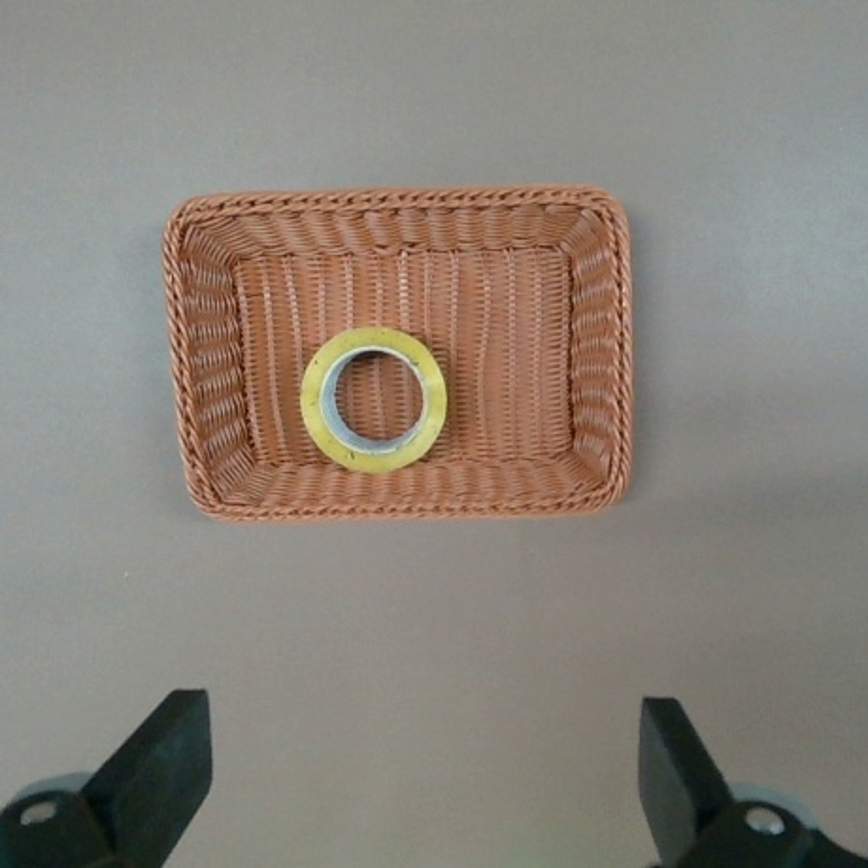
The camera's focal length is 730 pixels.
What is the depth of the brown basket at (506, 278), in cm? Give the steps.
Actual span ≈ 34.5 cm
Opposite edges: (172, 357), (630, 349)
Span in pixels = √((630 - 172)² + (357 - 349)²) = 458 px
Depth = focal length · actual span / span in pixels = 730 · 34.5 / 458 = 55.0 cm
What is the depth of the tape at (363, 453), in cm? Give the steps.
Actual span ≈ 11.1 cm
Opposite edges: (300, 400), (446, 400)
Span in pixels = 446 - 300 = 146 px
Depth = focal length · actual span / span in pixels = 730 · 11.1 / 146 = 55.5 cm
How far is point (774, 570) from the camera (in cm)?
64.2
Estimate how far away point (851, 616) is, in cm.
64.9
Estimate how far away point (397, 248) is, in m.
0.58
